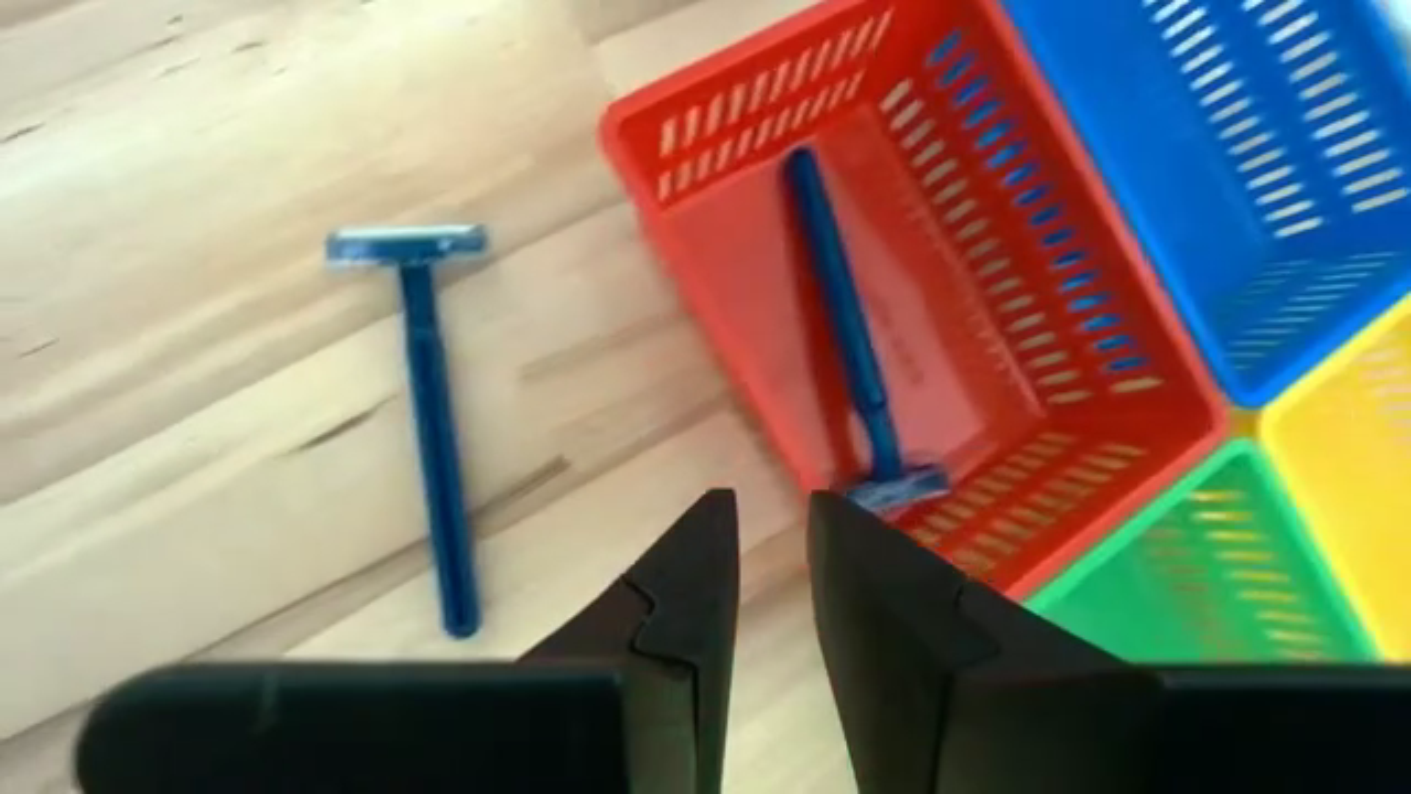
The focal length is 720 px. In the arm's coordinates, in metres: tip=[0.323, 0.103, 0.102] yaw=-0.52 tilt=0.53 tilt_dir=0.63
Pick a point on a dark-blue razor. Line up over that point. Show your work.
Dark-blue razor: at (849, 331)
Spot straight below the gripper: (665, 517)
Gap right in the image ≈ 0.053 m
Gap up in the image ≈ 0.054 m
Image right, in the arm's axes = (cos(yaw), sin(yaw)) = (cos(-0.52), sin(-0.52)) = (0.868, -0.497)
Image up, in the arm's axes = (-sin(yaw), cos(yaw)) = (0.497, 0.868)
Move = gap right × image right + gap up × image up = 0.053 × (0.868, -0.497) + 0.054 × (0.497, 0.868) = (0.073, 0.021) m
New position = tip + move = (0.323, 0.103) + (0.073, 0.021) = (0.396, 0.124) m
Length of the move = √(0.073² + 0.021²) = 0.076 m
Lined up before the move (within 0.02 m)? 0.076 ≥ 0.02, so no
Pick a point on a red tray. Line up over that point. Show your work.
Red tray: at (927, 290)
Spot straight below the gripper: (665, 517)
Gap right in the image ≈ 0.084 m
Gap up in the image ≈ 0.072 m
Image right, in the arm's axes = (cos(yaw), sin(yaw)) = (cos(-0.52), sin(-0.52)) = (0.868, -0.497)
Image up, in the arm's axes = (-sin(yaw), cos(yaw)) = (0.497, 0.868)
Move = gap right × image right + gap up × image up = 0.084 × (0.868, -0.497) + 0.072 × (0.497, 0.868) = (0.109, 0.021) m
New position = tip + move = (0.323, 0.103) + (0.109, 0.021) = (0.432, 0.124) m
Length of the move = √(0.109² + 0.021²) = 0.111 m
Lined up before the move (within 0.02 m)? 0.111 ≥ 0.02, so no
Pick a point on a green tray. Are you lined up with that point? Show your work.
Green tray: at (1191, 561)
Spot straight below the gripper: (665, 517)
Gap right in the image ≈ 0.164 m
Gap up in the image ≈ -0.015 m
Image right, in the arm's axes = (cos(yaw), sin(yaw)) = (cos(-0.52), sin(-0.52)) = (0.868, -0.497)
Image up, in the arm's axes = (-sin(yaw), cos(yaw)) = (0.497, 0.868)
Move = gap right × image right + gap up × image up = 0.164 × (0.868, -0.497) + (-0.015) × (0.497, 0.868) = (0.135, -0.095) m
New position = tip + move = (0.323, 0.103) + (0.135, -0.095) = (0.458, 0.008) m
Length of the move = √(0.135² + (-0.095)²) = 0.165 m
Lined up (within 0.02 m)? 0.165 ≥ 0.02, so no
